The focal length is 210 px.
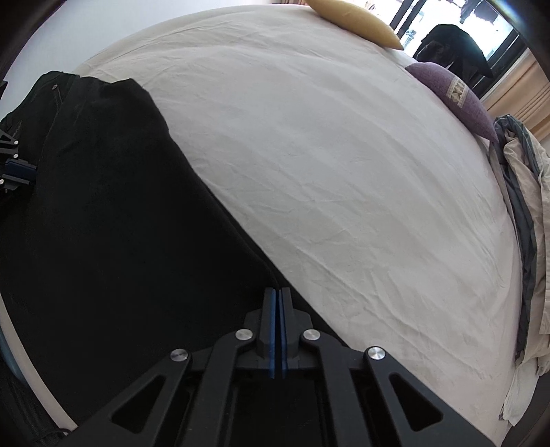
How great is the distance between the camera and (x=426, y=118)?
1.098ft

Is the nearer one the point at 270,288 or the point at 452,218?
the point at 270,288

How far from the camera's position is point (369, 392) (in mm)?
53

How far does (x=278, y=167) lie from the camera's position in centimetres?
17.7

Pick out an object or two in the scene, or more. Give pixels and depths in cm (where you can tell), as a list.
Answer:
- yellow pillow [358, 21]
- sheet [327, 171]: 18.8 cm
- purple pillow [454, 92]
- pants [103, 224]: 10.9 cm

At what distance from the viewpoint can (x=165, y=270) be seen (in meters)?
0.118

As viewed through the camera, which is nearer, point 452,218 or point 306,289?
point 306,289

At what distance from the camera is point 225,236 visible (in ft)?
0.431

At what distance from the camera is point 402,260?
7.20 inches

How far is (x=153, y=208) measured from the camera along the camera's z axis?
123 mm

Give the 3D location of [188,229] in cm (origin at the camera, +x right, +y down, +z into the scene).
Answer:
(-5.5, -0.6, 12.7)

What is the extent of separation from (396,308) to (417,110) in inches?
17.53

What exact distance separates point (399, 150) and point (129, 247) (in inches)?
12.75

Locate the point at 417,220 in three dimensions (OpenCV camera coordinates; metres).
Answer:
(0.168, -0.021, 0.208)

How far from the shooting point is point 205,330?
116 millimetres

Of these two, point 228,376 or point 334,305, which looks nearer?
point 228,376

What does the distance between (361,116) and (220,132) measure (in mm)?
191

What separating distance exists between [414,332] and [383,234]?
0.350 ft
